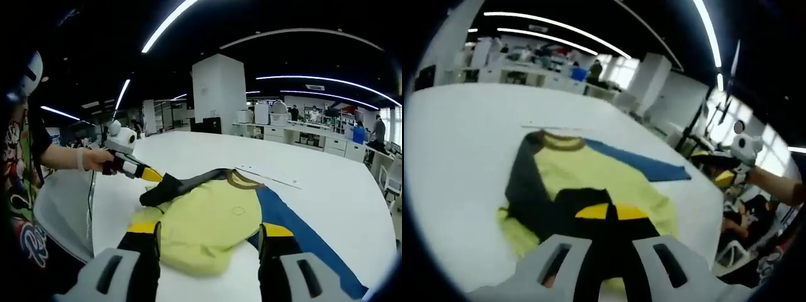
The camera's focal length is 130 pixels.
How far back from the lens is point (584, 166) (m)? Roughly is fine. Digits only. 0.3
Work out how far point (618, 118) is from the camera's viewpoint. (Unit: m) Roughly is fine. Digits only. 0.8
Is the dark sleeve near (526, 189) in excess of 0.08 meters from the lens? yes
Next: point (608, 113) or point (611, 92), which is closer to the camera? point (608, 113)
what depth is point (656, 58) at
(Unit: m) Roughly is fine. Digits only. 3.5
